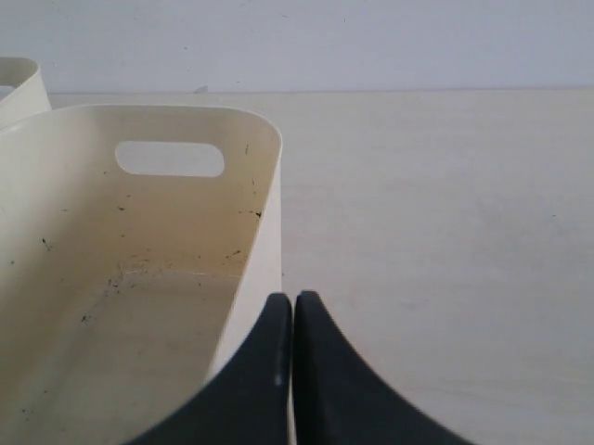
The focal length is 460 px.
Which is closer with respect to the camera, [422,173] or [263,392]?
[263,392]

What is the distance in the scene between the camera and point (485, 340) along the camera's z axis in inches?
12.16

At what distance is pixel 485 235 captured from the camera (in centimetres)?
39.7

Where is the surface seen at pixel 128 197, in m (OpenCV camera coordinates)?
(-0.123, -0.004, 0.338)

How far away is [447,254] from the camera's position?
1.243 feet

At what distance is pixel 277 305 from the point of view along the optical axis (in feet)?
0.352

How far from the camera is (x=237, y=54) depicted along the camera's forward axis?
0.651 meters

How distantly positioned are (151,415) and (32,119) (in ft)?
0.644

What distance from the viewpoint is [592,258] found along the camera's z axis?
0.366 metres

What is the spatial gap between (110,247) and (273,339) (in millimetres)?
303

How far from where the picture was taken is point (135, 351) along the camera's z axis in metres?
0.313

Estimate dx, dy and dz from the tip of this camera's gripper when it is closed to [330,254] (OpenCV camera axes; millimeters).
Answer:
(30, 12, 266)

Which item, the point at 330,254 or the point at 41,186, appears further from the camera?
the point at 330,254

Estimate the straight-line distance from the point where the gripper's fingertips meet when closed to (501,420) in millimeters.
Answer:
209

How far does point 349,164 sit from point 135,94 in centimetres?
38.1

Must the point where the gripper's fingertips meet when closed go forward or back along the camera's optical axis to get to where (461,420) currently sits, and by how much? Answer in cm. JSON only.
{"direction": "forward", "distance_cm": 14.6}

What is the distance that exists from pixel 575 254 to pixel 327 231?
20.1 cm

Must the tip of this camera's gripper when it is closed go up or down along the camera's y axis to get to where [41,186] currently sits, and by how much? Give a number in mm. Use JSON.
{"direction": "up", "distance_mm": 42}

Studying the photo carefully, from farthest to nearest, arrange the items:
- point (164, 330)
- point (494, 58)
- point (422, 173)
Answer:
point (494, 58)
point (422, 173)
point (164, 330)

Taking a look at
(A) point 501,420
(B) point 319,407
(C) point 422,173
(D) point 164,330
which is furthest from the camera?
(C) point 422,173

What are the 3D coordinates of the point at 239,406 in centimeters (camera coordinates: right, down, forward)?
(-0.8, 3.1, 6.9)

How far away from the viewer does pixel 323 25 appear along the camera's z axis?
2.019 feet

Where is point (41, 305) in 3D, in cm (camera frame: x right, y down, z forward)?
(-17.4, 7.0, 31.6)

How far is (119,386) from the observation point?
0.960 ft

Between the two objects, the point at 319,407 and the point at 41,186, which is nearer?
the point at 319,407

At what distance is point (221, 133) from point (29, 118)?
119 millimetres

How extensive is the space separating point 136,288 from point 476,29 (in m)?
0.526
